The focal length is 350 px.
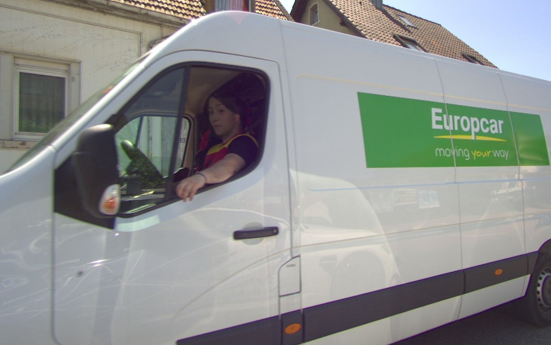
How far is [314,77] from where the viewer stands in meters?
2.20

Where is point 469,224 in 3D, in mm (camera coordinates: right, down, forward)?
(1559, 405, 2768)

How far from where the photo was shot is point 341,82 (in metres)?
2.31

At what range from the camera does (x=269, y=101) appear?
7.30 feet

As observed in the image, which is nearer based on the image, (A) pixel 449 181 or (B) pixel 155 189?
(B) pixel 155 189

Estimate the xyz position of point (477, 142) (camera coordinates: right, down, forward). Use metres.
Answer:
(1.73, -0.25, 2.94)

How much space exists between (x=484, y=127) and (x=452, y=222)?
3.21ft

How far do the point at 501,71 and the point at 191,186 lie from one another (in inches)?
131

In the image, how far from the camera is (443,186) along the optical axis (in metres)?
2.65

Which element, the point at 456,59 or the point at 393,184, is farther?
the point at 456,59

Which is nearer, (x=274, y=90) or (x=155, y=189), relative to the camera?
(x=155, y=189)

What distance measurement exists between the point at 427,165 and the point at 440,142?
255mm

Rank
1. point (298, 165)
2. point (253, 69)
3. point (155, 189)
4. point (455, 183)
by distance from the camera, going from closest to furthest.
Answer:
point (155, 189), point (253, 69), point (298, 165), point (455, 183)

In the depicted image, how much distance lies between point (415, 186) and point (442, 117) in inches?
26.4

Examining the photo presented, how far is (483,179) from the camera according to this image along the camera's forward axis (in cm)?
295

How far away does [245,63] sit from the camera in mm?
2011

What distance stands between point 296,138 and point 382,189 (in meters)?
0.68

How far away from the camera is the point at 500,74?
336cm

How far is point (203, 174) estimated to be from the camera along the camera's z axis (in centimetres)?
151

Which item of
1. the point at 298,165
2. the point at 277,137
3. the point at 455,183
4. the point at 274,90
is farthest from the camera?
the point at 455,183

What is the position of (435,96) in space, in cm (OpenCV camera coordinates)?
(128, -58, 275)

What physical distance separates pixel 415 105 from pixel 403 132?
27 cm

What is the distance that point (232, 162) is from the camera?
1768 mm
